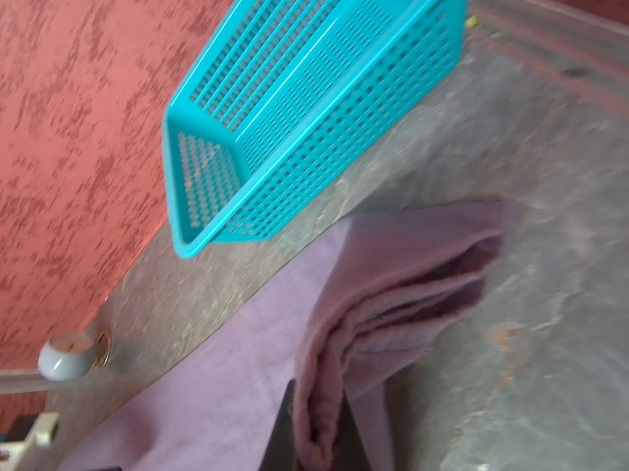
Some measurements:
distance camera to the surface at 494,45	25.5 cm.
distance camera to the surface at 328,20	38.0 cm.
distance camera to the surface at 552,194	20.5 cm.
